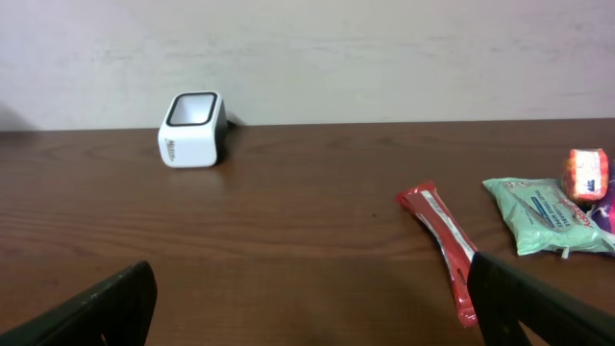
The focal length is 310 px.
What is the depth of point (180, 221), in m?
0.387
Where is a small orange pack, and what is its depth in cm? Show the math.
Position in the image: (586, 163)
Edges: (585, 149), (585, 202)
Size in pixels = 202 − 149 = 53 px
True size ≈ 5.9 cm
Depth = focal length × true size ÷ size in pixels = 310 × 5.9 ÷ 53 = 34.5 cm
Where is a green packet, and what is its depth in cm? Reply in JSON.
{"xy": [552, 226], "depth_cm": 31.4}
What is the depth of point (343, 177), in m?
0.453
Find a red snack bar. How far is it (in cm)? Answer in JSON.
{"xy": [419, 200], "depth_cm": 37.4}
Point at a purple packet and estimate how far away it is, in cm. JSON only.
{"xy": [601, 212], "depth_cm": 30.8}
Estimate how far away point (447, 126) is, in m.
0.587
